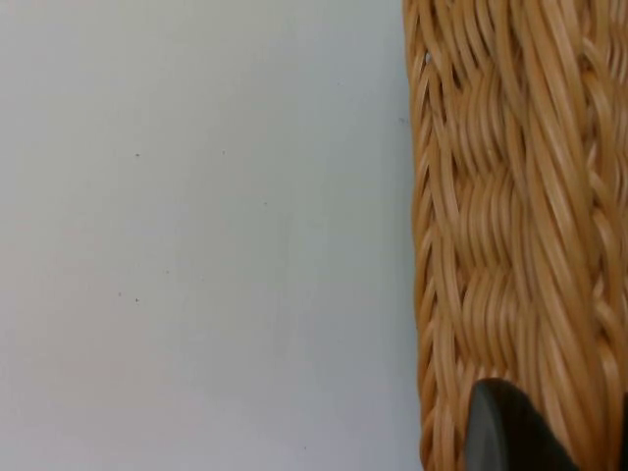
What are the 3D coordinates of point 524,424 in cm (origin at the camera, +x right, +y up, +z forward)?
(3.2, -2.7, 9.3)

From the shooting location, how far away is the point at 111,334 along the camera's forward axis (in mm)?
240

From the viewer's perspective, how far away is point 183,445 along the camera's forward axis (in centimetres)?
24.8

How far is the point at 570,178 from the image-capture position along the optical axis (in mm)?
124

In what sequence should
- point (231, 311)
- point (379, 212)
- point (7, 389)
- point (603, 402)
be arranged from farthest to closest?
point (379, 212)
point (231, 311)
point (7, 389)
point (603, 402)

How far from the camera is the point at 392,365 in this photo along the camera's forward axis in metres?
0.309

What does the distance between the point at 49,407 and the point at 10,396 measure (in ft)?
0.046

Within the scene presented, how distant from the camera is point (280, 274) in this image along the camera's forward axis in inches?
11.07

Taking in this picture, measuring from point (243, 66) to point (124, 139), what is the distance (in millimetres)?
71

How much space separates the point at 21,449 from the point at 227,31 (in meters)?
0.200

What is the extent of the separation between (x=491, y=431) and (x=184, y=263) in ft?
0.594

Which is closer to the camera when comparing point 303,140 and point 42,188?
point 42,188

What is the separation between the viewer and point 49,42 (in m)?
0.247

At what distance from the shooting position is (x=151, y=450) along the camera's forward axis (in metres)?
0.241

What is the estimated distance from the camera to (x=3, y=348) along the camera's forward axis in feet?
0.718

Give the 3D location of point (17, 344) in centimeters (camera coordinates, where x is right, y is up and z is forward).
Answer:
(-11.0, -3.6, 22.2)

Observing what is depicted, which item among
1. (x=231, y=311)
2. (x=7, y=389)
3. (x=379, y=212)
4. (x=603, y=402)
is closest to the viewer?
(x=603, y=402)

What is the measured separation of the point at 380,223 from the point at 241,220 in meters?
0.081

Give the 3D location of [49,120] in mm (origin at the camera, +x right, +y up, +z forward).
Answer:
(-107, 50, 242)

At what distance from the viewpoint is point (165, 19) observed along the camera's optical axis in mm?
276

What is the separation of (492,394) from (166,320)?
0.174m

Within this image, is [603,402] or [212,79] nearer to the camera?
[603,402]

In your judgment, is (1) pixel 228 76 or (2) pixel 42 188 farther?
(1) pixel 228 76
